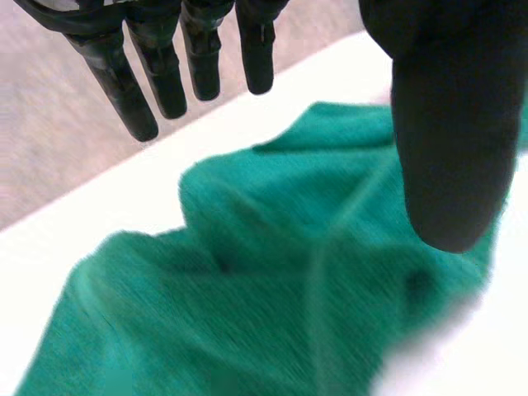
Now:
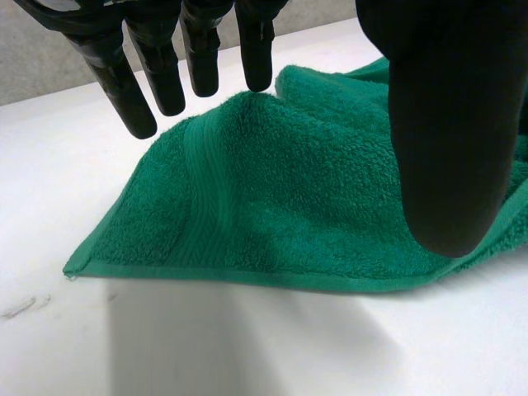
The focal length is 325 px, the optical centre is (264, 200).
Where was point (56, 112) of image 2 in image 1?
[16, 245]
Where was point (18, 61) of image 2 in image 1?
out of view
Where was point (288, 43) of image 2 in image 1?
[227, 113]
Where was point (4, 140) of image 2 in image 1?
out of view
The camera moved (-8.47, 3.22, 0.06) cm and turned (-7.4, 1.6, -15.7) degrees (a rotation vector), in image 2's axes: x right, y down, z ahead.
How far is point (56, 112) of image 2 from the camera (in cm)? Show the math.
Match in image 1: (16, 245)
Lens distortion: small
With the camera's turn undone = (16, 245) rotated by (7.4, -1.6, 15.7) degrees = (3, 132)
Shift in x = 3 - 56 = -53 px
Pixels from centre = 3 - 264 = -261 px
Depth = (focal length * move right - pixels from centre * move ahead) / shift = (325 * (-8.47) - (-261) * 0.06) / (-53) = (-2752.75 - (-15.66)) / (-53) = -2737.09 / (-53) = 51.6 cm
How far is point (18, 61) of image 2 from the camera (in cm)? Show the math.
Match in image 1: out of view, so can't triangulate
Depth ~ 57.0 cm
